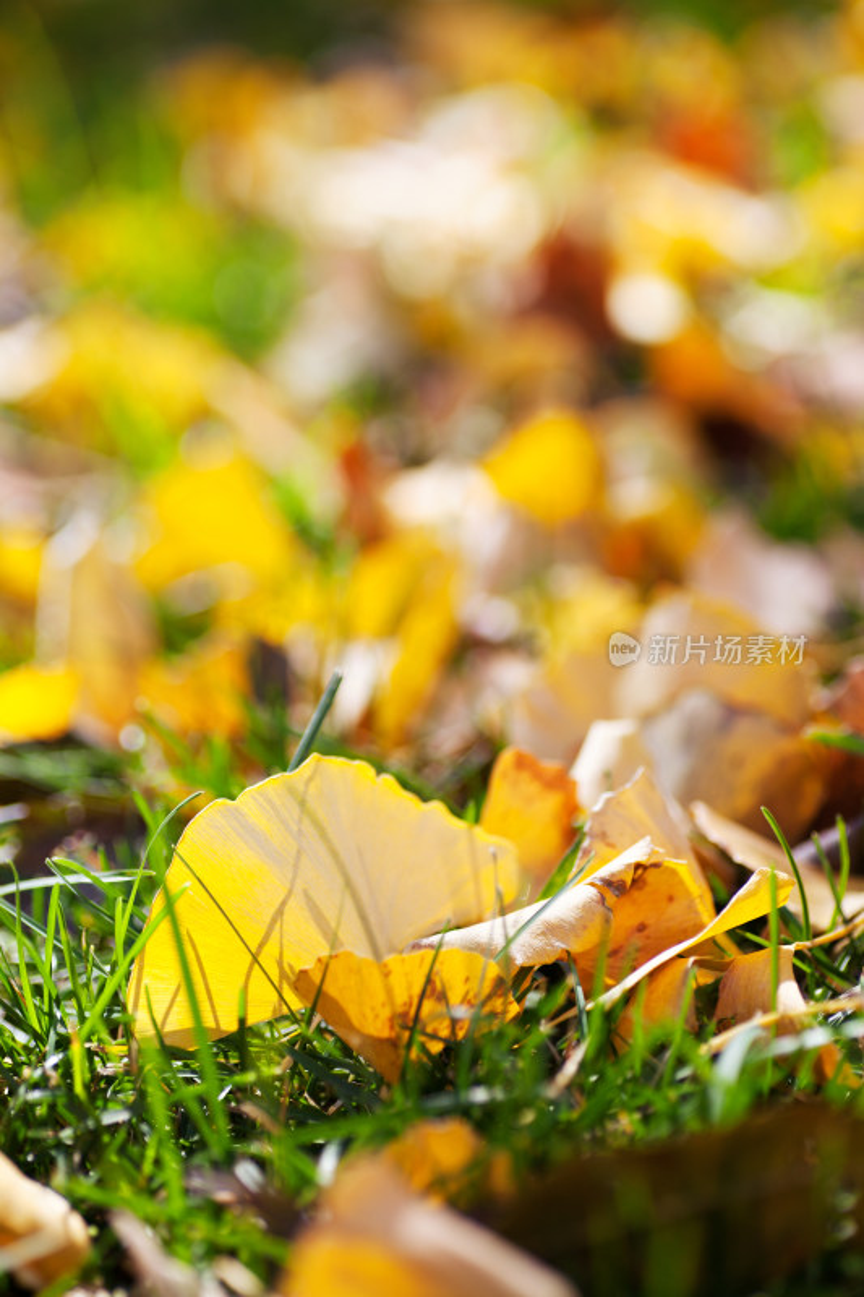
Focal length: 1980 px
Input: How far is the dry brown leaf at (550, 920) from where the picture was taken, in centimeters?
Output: Approximately 30.6 cm.
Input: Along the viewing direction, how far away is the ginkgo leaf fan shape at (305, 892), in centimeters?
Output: I'd say 30.8 cm.
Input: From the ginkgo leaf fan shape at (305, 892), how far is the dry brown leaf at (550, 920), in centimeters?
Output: Roughly 3.8 cm.
